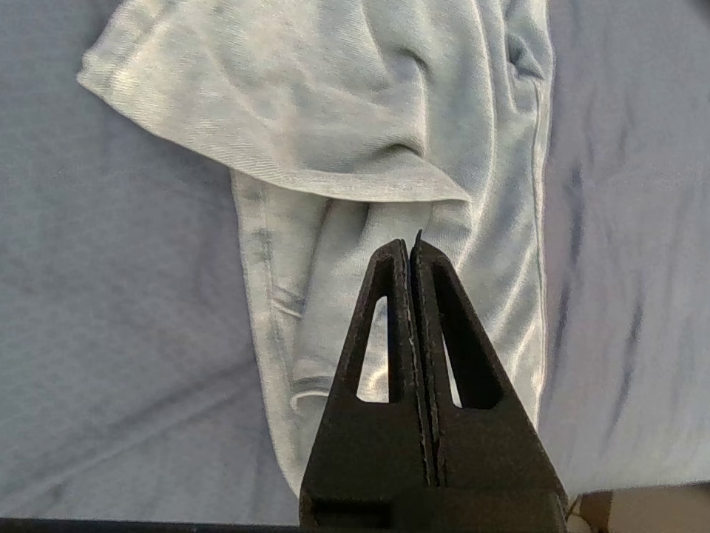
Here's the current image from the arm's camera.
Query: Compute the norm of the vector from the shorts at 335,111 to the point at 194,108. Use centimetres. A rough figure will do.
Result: 8 centimetres
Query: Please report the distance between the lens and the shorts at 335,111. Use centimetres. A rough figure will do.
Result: 28 centimetres
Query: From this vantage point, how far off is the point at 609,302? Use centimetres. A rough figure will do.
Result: 48 centimetres
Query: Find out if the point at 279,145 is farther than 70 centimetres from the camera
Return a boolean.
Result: False
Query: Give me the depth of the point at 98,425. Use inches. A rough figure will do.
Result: 10 inches
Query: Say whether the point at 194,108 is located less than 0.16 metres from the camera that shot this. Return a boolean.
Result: False
